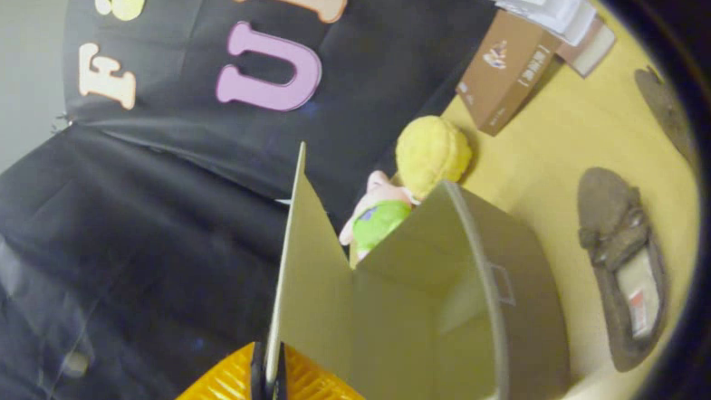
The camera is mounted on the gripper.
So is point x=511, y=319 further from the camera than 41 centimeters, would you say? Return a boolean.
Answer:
False
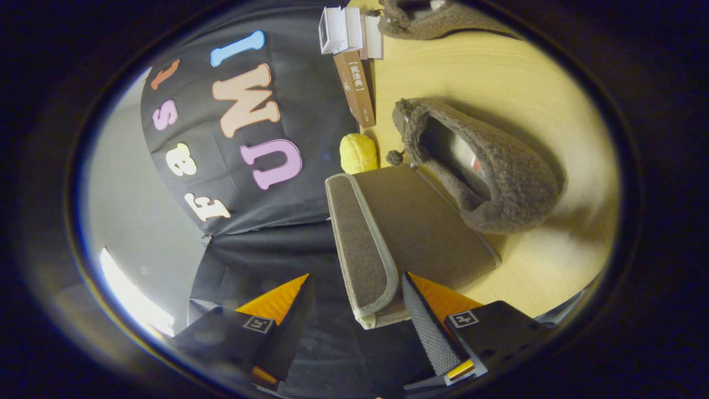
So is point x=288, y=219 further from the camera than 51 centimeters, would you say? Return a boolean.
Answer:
True
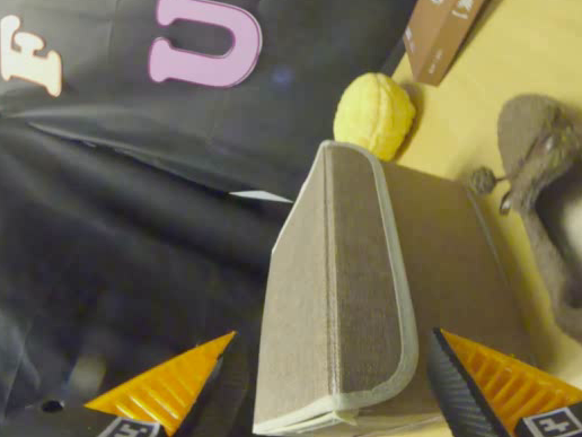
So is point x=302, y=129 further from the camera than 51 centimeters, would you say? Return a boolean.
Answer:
True
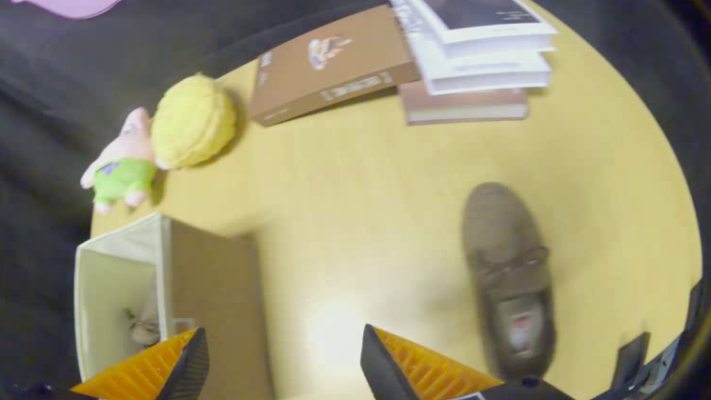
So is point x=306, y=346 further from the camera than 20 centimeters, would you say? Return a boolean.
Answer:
True
